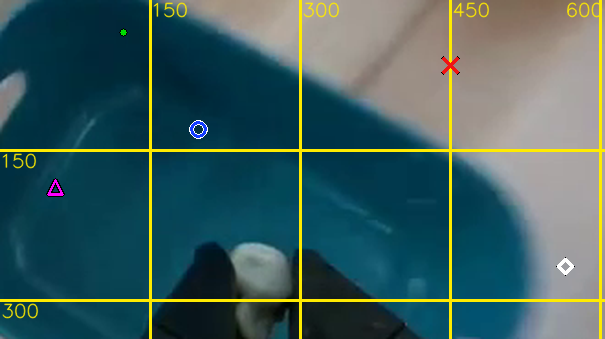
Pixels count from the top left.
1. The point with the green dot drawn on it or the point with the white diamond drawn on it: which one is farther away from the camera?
the point with the white diamond drawn on it
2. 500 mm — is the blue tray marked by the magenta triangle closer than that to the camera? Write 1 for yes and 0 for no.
1
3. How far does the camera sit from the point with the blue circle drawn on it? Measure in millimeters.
207 mm
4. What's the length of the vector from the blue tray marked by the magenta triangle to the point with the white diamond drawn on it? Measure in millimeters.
174 mm
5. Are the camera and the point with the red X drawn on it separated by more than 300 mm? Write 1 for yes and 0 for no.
0
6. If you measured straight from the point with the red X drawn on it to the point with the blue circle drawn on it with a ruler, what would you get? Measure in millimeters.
93 mm
